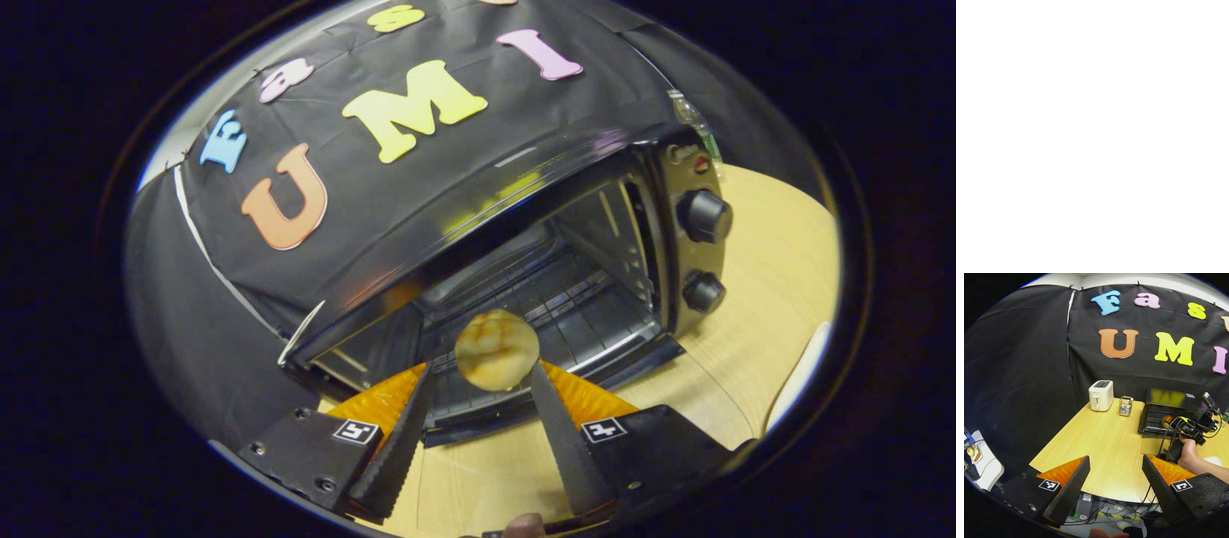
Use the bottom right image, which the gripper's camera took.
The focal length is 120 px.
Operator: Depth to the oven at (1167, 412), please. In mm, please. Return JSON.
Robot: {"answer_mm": 426}
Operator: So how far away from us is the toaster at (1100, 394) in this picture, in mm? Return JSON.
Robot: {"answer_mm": 689}
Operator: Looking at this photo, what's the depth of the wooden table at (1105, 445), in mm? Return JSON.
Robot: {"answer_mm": 496}
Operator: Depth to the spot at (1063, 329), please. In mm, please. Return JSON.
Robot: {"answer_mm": 704}
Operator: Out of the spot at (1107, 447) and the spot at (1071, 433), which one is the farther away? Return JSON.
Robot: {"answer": "spot at (1071, 433)"}
